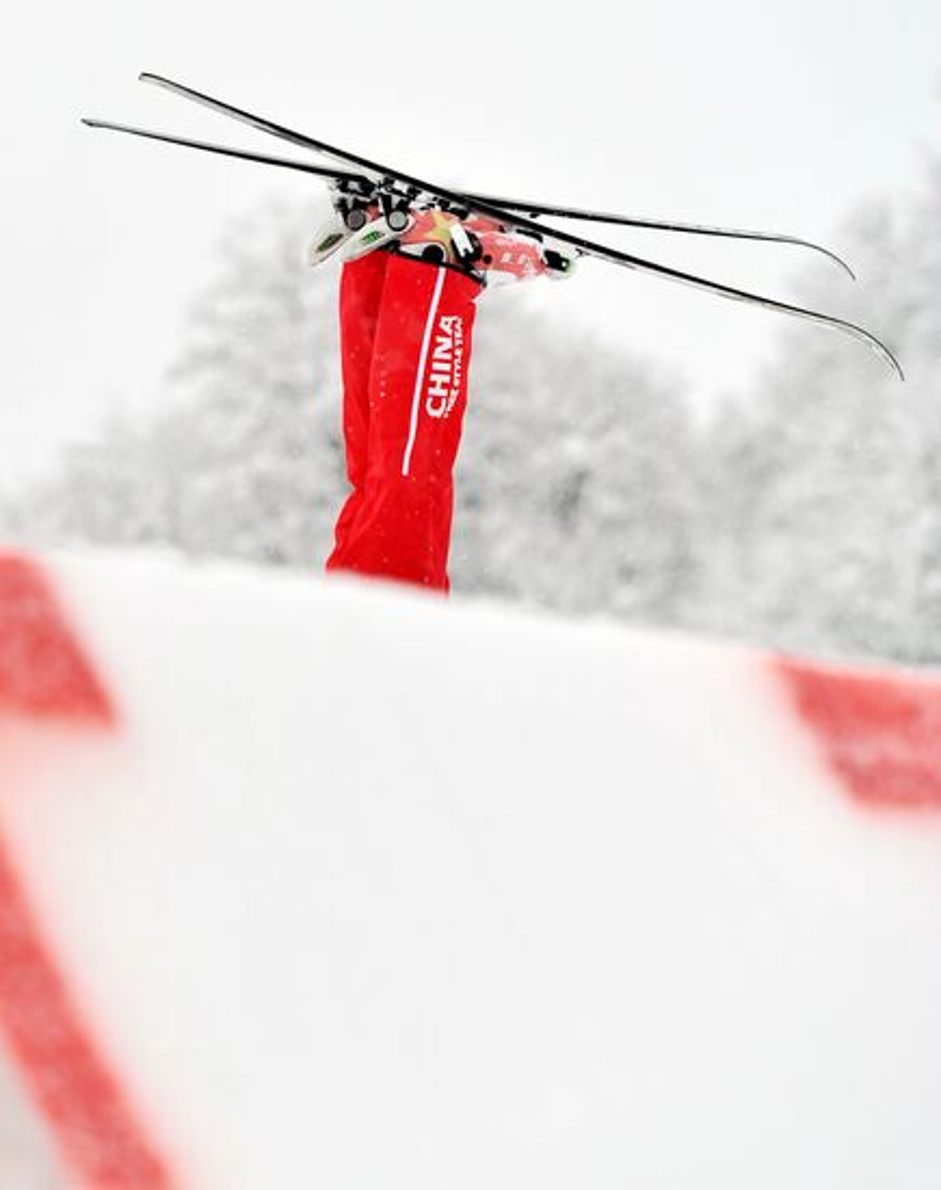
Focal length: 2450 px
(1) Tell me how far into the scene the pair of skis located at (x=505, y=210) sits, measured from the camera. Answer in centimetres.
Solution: 488.3 centimetres
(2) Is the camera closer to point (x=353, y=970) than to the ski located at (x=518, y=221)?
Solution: yes
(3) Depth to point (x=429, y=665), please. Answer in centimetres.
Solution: 274.9 centimetres
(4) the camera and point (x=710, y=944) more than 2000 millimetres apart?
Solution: yes
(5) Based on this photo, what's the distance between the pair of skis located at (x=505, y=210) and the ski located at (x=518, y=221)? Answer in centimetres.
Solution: 9.1 centimetres
